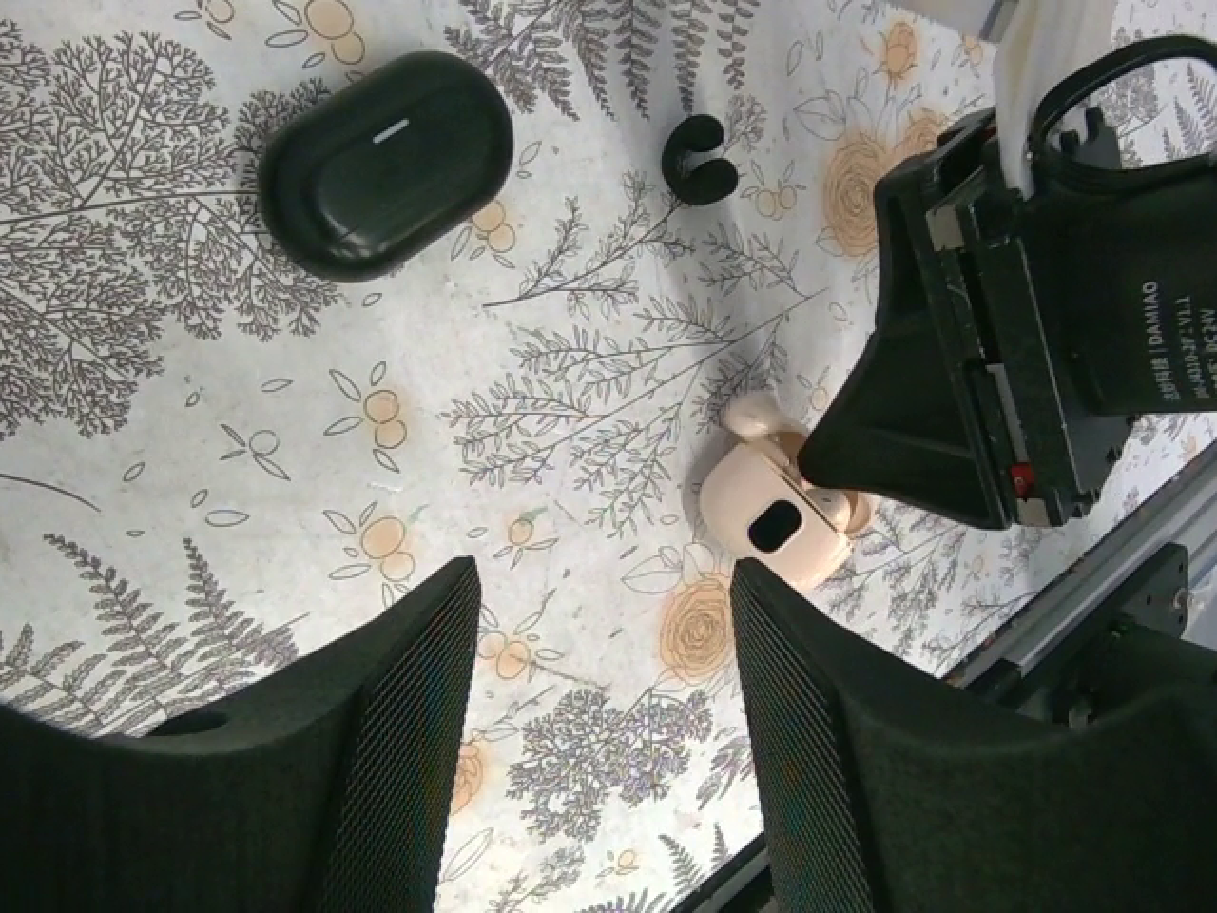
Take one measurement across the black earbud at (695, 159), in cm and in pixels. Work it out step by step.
True size ~ 2.5 cm
Endpoints: (683, 122), (709, 202)
Apparent size = sqrt((709 - 683)**2 + (202 - 122)**2) = 84 px
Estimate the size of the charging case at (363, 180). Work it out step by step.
True size ~ 6.7 cm
Endpoints: (275, 241), (497, 89)
Apparent size = sqrt((497 - 275)**2 + (241 - 89)**2) = 269 px
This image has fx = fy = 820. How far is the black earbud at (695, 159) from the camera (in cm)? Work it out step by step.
Distance from the camera = focal length * true size / apparent size = 820 * 2.5 / 84 = 24.4 cm
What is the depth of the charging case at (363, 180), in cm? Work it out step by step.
Distance from the camera = focal length * true size / apparent size = 820 * 6.7 / 269 = 20.4 cm
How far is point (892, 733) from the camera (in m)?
0.068
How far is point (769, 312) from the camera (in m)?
0.293
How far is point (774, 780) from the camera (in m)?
0.107
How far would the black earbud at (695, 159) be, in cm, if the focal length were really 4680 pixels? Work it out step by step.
Distance from the camera = focal length * true size / apparent size = 4680 * 2.5 / 84 = 139.3 cm
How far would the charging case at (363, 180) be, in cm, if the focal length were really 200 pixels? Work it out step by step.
Distance from the camera = focal length * true size / apparent size = 200 * 6.7 / 269 = 5.0 cm
